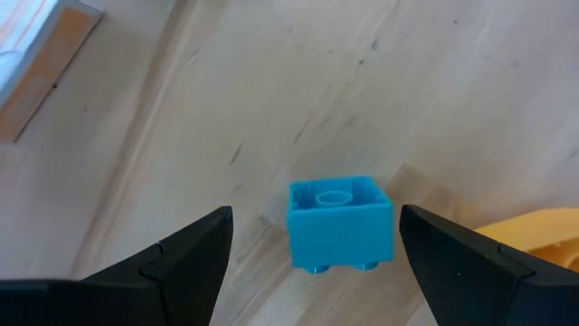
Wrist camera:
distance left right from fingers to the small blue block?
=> 0.005 metres to the right.
